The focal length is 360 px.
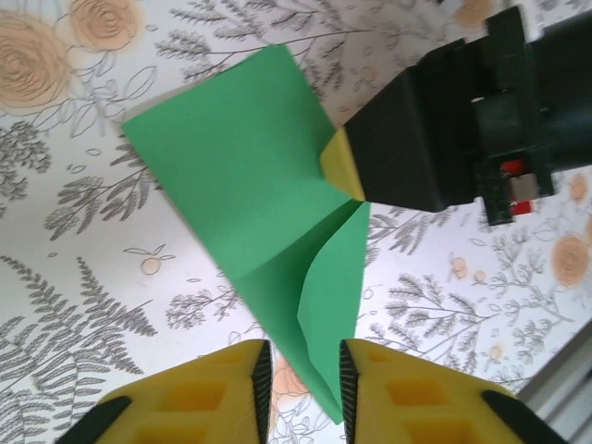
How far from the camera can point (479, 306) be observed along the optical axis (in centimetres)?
24.1

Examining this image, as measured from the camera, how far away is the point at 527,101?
0.360ft

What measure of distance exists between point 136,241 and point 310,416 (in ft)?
0.435

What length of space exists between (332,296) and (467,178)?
9.3 cm

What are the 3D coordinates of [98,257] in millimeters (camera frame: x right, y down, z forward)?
(-92, 16, 164)

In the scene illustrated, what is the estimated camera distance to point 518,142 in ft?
0.373

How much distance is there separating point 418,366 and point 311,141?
14.7 centimetres

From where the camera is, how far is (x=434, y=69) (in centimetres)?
14.2

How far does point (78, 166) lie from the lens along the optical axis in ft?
0.529

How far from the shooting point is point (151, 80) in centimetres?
17.2

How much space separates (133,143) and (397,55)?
160 millimetres

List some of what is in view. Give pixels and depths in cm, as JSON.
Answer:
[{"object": "paper", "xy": [251, 185], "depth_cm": 18.5}]

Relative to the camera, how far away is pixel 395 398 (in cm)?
6.9

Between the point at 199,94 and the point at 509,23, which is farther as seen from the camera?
the point at 199,94

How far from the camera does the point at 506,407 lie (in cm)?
5.8

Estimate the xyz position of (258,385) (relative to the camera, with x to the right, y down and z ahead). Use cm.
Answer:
(-0.9, 3.4, 7.6)

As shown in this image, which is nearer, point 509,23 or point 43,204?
point 509,23

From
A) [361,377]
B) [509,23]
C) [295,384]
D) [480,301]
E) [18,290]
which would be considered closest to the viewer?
[361,377]
